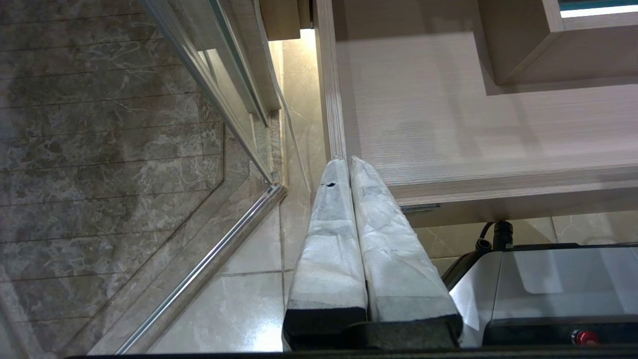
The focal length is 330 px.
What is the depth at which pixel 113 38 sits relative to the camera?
0.455 m

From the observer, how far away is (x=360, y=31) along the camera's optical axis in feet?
1.012

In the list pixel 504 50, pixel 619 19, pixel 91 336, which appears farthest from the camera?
pixel 91 336

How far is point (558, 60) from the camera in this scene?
0.831ft

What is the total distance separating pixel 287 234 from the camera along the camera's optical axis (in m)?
0.405

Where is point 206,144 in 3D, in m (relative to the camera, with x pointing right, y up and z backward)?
(-0.145, 0.051, -0.427)

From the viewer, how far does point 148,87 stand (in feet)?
1.447

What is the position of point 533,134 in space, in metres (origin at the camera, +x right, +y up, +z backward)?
(0.188, 0.043, -0.280)

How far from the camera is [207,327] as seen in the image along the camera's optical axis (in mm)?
377

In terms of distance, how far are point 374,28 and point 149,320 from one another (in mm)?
392

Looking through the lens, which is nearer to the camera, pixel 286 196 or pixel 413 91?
pixel 413 91

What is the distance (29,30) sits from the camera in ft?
1.493

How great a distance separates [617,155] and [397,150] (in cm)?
19.1

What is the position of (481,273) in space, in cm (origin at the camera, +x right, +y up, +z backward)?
(13.4, -7.3, -26.3)

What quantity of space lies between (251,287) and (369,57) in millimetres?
286

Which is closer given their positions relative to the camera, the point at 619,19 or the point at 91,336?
the point at 619,19

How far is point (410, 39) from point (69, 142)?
42.9 centimetres

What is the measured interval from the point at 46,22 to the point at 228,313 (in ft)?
1.557

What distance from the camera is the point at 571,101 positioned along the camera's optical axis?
286 millimetres

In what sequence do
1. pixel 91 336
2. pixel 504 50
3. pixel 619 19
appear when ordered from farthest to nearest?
pixel 91 336 → pixel 504 50 → pixel 619 19

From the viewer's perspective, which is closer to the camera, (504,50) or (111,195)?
(504,50)

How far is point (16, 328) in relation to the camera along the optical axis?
1.201ft

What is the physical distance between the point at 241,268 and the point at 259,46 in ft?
0.821
